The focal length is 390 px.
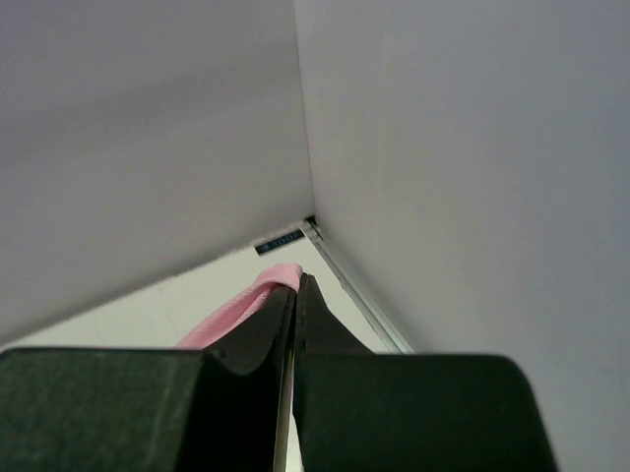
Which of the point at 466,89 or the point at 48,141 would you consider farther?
the point at 48,141

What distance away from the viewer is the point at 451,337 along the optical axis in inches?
21.76

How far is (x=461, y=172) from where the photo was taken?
1.333ft

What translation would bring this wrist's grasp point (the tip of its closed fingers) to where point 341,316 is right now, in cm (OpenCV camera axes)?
(5.3, 11.8, 54.8)

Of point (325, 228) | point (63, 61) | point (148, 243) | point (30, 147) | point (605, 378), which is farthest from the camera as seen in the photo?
point (325, 228)

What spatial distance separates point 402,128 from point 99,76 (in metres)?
0.420

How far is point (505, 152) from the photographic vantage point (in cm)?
34.5

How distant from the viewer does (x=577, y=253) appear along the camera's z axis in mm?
318

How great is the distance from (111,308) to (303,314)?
770mm

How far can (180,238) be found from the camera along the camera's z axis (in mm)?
763

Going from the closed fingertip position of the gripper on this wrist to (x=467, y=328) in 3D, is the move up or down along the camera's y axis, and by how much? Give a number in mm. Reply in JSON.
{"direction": "down", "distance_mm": 99}

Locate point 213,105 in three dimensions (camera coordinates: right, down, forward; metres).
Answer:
(-0.168, -0.224, 0.632)

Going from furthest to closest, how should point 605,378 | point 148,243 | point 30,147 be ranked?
1. point 148,243
2. point 30,147
3. point 605,378

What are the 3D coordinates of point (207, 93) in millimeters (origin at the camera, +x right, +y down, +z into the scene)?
(-174, -238, 616)

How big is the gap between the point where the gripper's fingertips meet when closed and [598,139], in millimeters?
254

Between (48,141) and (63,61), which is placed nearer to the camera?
(63,61)

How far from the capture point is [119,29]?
0.508m

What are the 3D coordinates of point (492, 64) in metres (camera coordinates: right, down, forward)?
(0.149, -0.150, 0.322)

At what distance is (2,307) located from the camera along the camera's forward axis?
0.673m

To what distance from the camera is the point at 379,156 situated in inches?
21.43

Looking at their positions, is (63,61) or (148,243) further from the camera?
(148,243)

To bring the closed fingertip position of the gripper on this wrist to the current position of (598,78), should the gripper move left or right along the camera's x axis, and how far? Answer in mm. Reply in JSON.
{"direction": "right", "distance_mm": 195}

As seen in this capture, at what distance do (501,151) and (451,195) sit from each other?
0.093 meters

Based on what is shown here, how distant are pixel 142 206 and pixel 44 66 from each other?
0.255 m

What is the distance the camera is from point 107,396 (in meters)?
0.031

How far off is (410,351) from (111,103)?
608 millimetres

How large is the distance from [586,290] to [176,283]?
689mm
